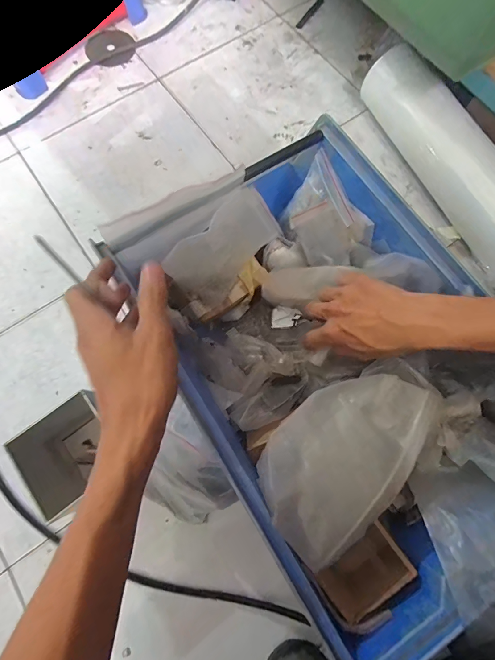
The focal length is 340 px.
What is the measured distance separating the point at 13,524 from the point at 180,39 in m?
0.948

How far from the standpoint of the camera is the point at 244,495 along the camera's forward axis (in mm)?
291

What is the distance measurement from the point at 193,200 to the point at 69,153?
427mm

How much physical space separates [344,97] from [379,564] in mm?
777

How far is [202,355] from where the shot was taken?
462mm

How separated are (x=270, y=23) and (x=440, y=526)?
3.107ft

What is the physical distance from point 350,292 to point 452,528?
9.24 inches

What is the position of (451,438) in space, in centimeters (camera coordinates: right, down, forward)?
(21.3, 11.3, 35.2)

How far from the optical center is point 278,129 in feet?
2.120

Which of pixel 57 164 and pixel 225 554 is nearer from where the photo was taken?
pixel 225 554

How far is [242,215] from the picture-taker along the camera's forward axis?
414mm

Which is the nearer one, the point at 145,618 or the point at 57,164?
the point at 145,618

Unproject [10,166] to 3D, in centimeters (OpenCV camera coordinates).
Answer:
(-44.0, -30.4, 62.7)

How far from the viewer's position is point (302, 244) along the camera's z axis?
1.580ft

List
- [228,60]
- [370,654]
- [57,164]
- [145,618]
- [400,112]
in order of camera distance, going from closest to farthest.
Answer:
[370,654] < [145,618] < [400,112] < [57,164] < [228,60]

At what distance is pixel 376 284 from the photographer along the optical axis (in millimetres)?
354

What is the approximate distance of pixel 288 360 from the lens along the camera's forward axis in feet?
1.488

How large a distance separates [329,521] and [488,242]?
487 millimetres

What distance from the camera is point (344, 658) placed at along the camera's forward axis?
262 mm

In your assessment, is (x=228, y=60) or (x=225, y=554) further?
(x=228, y=60)

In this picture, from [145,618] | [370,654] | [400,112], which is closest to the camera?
[370,654]

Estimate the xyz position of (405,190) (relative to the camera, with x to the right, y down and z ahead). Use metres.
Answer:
(0.284, -0.251, 0.608)

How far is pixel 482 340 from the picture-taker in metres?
0.284
